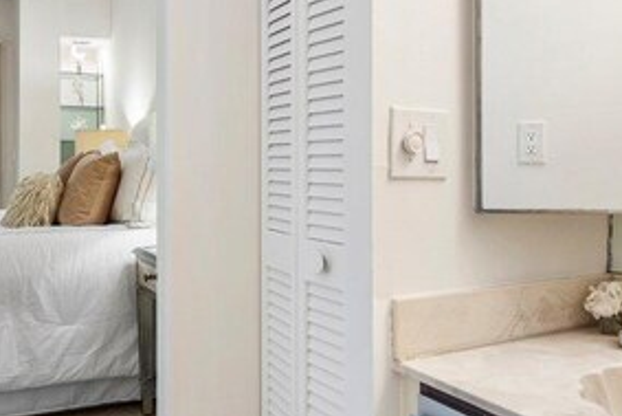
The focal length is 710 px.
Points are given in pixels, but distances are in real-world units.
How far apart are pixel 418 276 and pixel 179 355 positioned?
26.0 inches

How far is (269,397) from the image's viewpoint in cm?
169

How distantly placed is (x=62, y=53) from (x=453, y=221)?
506cm

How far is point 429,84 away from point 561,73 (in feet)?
0.87

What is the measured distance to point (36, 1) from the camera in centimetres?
554

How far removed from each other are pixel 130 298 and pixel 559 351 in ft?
8.01

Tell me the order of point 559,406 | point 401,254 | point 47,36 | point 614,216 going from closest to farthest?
point 559,406
point 401,254
point 614,216
point 47,36

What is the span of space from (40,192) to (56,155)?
7.29 ft

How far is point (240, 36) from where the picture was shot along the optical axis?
66.1 inches

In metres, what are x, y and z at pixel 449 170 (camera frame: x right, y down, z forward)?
(0.26, -0.07, 1.29)

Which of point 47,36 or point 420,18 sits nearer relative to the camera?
point 420,18

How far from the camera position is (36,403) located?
323 centimetres

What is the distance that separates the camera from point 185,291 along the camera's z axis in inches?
64.6

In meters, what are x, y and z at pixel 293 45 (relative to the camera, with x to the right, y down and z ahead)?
(-0.04, -0.35, 1.50)

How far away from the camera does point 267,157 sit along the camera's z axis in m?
1.67

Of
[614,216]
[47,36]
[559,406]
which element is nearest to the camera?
[559,406]

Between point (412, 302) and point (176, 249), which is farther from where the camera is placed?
point (176, 249)

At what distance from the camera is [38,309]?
10.3ft

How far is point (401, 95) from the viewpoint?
4.04 ft

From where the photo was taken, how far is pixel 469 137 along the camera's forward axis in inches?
51.6

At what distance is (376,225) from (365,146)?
138 mm

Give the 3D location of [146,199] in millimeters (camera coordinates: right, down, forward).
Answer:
(-812, -49, 3520)

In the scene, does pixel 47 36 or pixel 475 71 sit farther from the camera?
pixel 47 36
